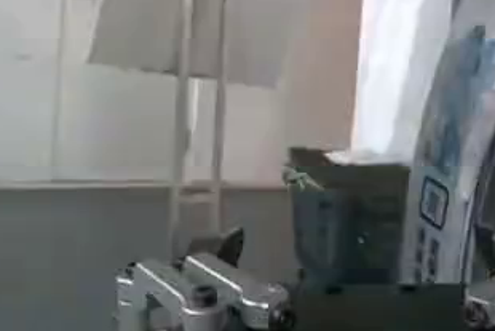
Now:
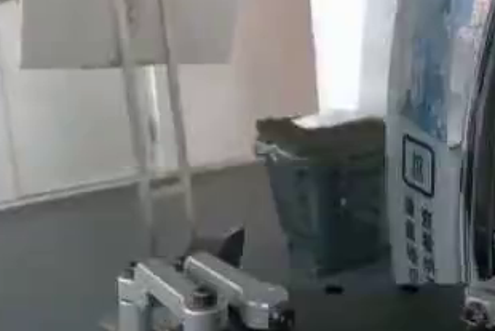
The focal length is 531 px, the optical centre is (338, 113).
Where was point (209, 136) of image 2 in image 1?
[244, 157]
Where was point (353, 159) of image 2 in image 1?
[375, 200]
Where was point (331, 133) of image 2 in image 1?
[358, 171]
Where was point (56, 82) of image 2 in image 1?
[108, 79]
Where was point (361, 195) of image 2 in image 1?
[379, 236]
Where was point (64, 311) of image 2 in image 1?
[77, 296]
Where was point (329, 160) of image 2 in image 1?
[354, 197]
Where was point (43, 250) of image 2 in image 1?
[67, 235]
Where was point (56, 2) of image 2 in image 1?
[131, 7]
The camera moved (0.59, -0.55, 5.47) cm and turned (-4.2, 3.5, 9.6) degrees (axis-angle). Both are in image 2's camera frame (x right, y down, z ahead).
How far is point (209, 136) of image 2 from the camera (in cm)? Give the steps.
Match in image 1: (244, 157)
Lens distortion: small
Corrected for the turn = (244, 157) rotated by (4.2, -3.5, -9.6) degrees = (216, 136)
Disparity in x = 216 - 209 = 7 px, too small to triangulate
Estimated depth ≈ 316.7 cm
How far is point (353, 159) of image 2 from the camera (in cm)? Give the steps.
Match in image 1: (375, 200)
Lens distortion: small
Corrected for the turn = (375, 200) rotated by (4.2, -3.5, -9.6) degrees = (353, 156)
Disparity in y = 156 - 159 = -3 px, too small to triangulate
Estimated depth ≈ 140.2 cm
